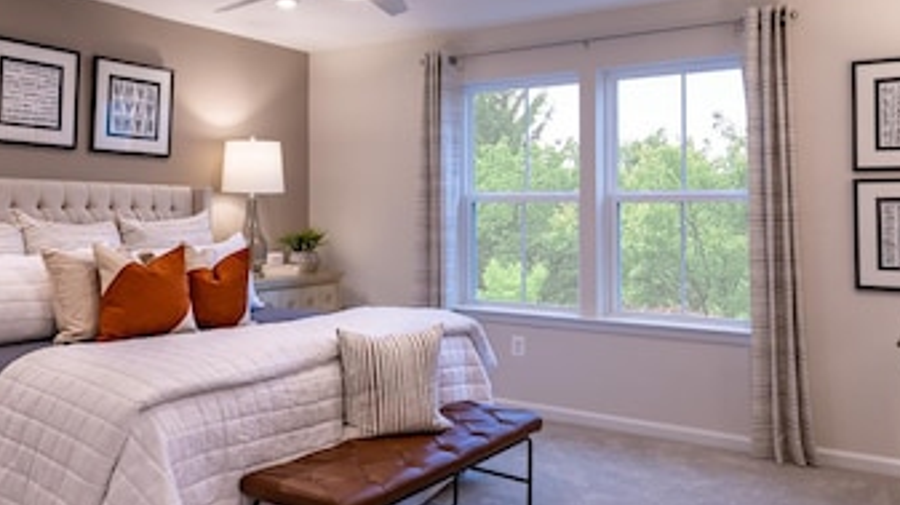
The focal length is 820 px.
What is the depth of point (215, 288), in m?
3.598
